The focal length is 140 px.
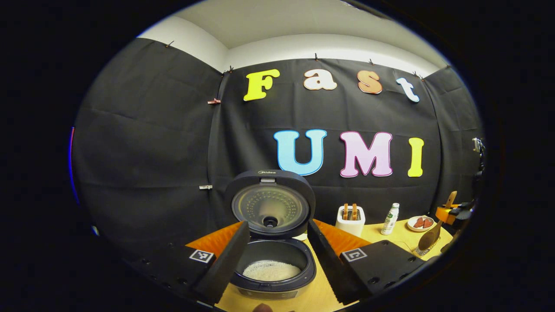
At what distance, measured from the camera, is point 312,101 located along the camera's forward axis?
33.97 inches

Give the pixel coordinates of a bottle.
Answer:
(390, 219)

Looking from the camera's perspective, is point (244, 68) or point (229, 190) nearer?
point (229, 190)

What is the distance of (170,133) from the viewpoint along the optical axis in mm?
642

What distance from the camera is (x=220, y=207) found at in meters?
0.92

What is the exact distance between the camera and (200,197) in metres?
0.83

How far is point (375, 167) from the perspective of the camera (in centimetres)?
70.4

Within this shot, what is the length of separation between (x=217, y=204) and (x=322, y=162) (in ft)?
2.69

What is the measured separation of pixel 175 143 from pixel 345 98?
45.58 inches

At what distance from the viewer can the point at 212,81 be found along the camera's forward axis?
3.037ft

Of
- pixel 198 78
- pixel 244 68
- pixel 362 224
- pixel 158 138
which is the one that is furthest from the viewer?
pixel 244 68

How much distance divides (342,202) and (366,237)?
0.31m

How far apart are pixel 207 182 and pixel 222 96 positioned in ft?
2.65

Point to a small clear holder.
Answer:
[419,251]

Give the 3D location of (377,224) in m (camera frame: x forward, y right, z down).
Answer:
(0.587, 0.616, 0.463)

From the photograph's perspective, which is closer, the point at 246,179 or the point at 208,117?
the point at 246,179

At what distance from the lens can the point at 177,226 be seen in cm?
61.3

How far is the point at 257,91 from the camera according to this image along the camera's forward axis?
3.108 feet

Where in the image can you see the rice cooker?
(272, 277)

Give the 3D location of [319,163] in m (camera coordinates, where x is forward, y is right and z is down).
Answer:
(0.831, 0.267, 0.041)
